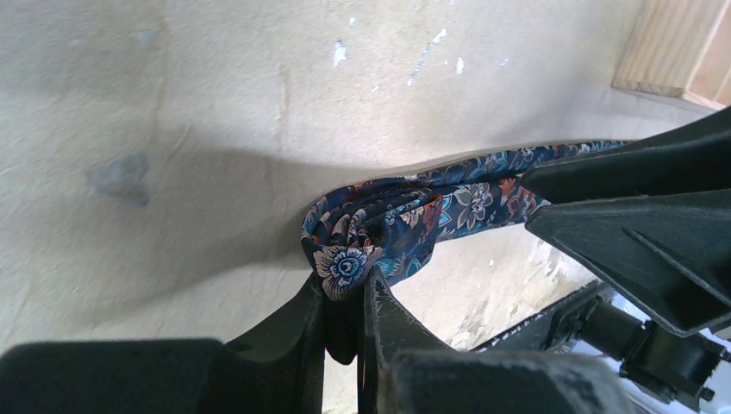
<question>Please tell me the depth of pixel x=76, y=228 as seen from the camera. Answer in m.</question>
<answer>0.108 metres from the camera.</answer>
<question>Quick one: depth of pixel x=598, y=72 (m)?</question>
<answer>The camera is 0.277 metres from pixel x=598, y=72.</answer>
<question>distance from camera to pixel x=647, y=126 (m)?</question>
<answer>Maybe 0.399 metres.</answer>
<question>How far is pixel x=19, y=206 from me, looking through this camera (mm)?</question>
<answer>Roughly 98 millimetres from the viewpoint.</answer>
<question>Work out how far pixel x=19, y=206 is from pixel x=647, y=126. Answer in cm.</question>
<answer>Close to 50.6 centimetres.</answer>
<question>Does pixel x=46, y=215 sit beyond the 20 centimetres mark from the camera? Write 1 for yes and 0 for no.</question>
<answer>0</answer>
